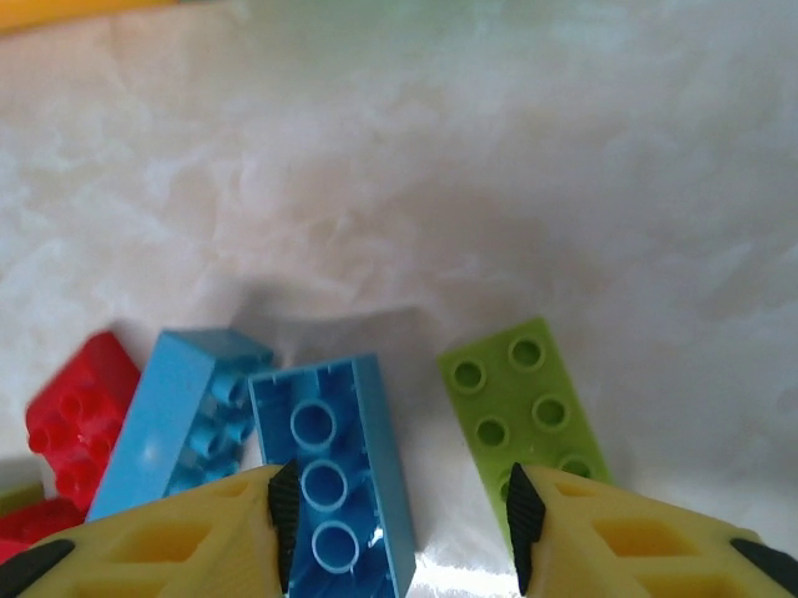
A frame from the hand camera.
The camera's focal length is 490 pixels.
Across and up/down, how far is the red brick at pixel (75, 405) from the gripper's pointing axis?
The sideways and vertical offset from the gripper's axis to the red brick at pixel (75, 405) is 0.103 m left and 0.024 m down.
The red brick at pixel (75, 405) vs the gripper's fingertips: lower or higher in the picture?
The red brick at pixel (75, 405) is higher in the picture.
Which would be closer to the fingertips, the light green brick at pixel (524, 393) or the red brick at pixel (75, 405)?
The light green brick is closer.
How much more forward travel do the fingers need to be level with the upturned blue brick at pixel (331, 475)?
0.032 m along the approach axis.
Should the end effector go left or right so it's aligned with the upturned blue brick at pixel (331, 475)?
Pretty sure it's left.
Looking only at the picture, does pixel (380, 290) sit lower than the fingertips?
No.
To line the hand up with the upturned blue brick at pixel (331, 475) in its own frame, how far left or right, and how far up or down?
The gripper should go 0.019 m left and 0.028 m down.
